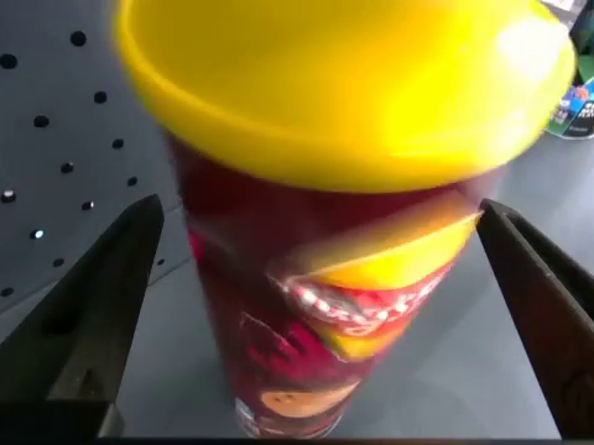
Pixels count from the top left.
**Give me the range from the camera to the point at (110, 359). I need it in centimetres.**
roughly 8.4 centimetres

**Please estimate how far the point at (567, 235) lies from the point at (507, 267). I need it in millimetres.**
roughly 246 millimetres

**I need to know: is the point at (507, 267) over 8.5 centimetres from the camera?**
yes

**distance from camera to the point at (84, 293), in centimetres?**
roughly 8.4 centimetres

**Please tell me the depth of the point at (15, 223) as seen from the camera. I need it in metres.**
roughly 0.184 metres

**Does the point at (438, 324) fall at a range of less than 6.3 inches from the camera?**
no

